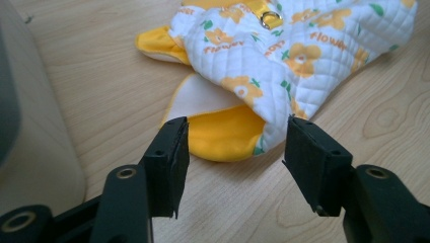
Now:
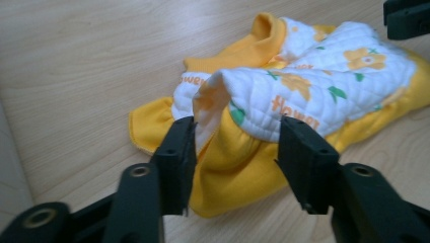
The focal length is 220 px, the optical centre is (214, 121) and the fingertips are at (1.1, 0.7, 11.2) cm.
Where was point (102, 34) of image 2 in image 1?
[127, 21]
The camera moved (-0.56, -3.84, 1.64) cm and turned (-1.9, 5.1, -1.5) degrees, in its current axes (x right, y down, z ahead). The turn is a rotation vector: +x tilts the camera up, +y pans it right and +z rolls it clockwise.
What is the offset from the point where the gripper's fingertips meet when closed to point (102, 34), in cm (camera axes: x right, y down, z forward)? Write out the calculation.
In image 1: (127, 21)
Lens distortion: small
Corrected for the turn = (127, 21) rotated by (1.9, -5.1, 1.5) degrees = (105, 5)
Disparity in y = 5 - 34 = -29 px
Pixels from centre = 5 - 121 = -116 px
Depth = (focal length · move down - pixels from centre · move ahead) / disparity = (220 · (-3.84) - (-116) · 1.64) / (-29) = (-844.8 - (-190.24)) / (-29) = -654.56 / (-29) = 22.6 cm
Right of the camera = (x - centre x) · depth / focal length = (102 - 214) · 22.6 / 220 = -11.5 cm
Down from the camera = (y - centre y) · depth / focal length = (34 - 121) · 22.6 / 220 = -8.9 cm
Offset = (right, down, depth) - fingertips = (-11.5, -8.9, 22.6) - (1.1, 0.7, 11.2) = (-12.6, -9.6, 11.4) cm
Between the fingers? no
